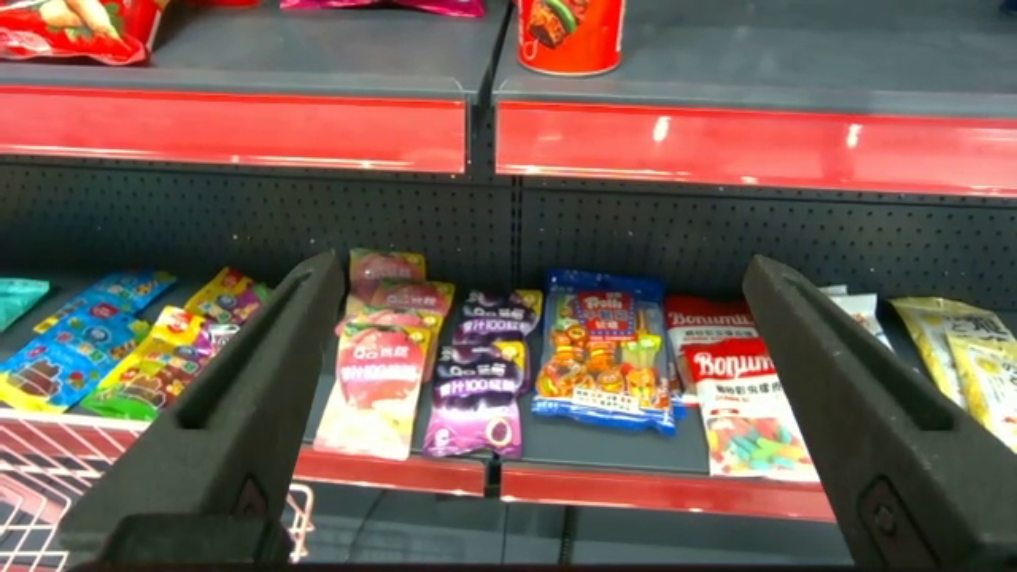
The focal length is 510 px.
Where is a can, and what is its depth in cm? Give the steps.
Pixel: (569, 29)
Opposite edges: (520, 38), (620, 38)
Size in pixels = 620 - 520 = 100 px
True size ≈ 6.0 cm
Distance from the camera = focal length × true size / size in pixels = 510 × 6.0 / 100 = 30.6 cm
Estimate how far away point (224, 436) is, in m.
0.076
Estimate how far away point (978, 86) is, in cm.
30.0
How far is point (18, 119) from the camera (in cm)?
31.1
